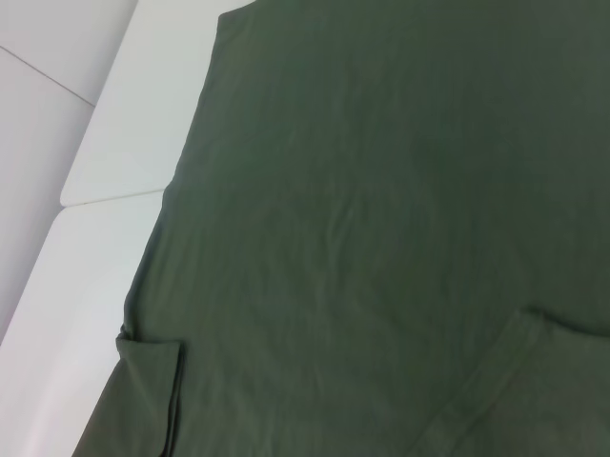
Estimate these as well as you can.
From where the picture was taken, the spot at pixel column 397, row 79 is about 490 mm away.
From where the picture was taken, the spot at pixel column 55, row 283 is about 740 mm away.
From where the picture was taken, the spot at pixel column 577, row 216 is about 342 mm away.
